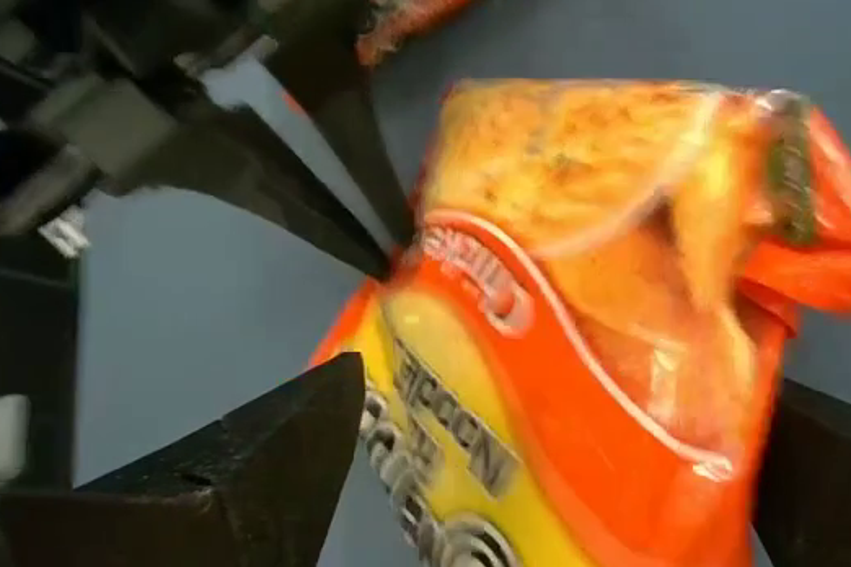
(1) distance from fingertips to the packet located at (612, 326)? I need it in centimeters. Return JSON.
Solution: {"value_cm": 2.8}
